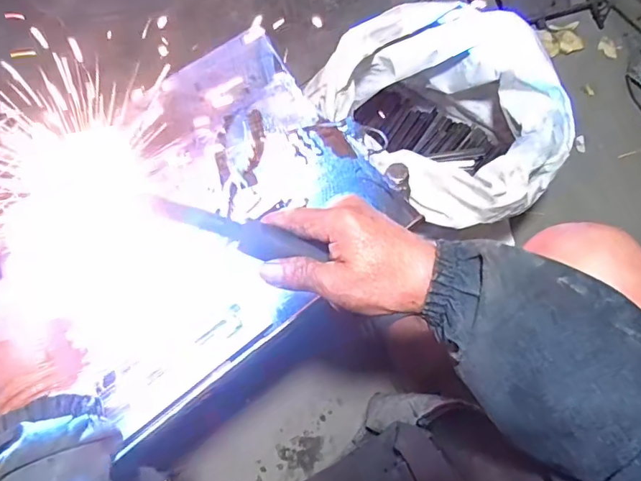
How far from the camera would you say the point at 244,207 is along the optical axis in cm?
54.1

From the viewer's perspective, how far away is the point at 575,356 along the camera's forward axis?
30.5 cm

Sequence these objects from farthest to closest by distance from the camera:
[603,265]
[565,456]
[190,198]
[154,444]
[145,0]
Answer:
[145,0] > [154,444] > [190,198] > [603,265] > [565,456]

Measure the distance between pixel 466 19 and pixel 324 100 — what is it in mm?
278

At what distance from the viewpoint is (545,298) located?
1.042ft

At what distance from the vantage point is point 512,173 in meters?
0.63

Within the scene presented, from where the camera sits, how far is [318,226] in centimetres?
34.5

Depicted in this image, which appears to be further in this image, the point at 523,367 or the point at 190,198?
the point at 190,198

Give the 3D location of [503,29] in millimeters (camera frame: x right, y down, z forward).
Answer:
(279, -319, 727)

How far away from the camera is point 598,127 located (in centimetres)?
101.9

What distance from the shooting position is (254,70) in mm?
645

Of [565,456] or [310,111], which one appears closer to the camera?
[565,456]

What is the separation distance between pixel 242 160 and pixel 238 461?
20.26 inches

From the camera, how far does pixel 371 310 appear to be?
13.23 inches

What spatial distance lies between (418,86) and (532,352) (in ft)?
2.13

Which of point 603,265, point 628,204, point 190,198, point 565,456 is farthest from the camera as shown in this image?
point 628,204

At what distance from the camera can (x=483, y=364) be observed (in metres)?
0.32

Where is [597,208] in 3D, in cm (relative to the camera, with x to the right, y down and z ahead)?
(58.8, -6.7, 100.4)

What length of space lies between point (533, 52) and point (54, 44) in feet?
3.51

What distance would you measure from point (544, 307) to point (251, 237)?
0.21 m

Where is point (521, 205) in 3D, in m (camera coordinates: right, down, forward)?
(0.282, -0.049, 0.668)

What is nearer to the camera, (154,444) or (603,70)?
(154,444)

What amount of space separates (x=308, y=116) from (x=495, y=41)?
366 millimetres
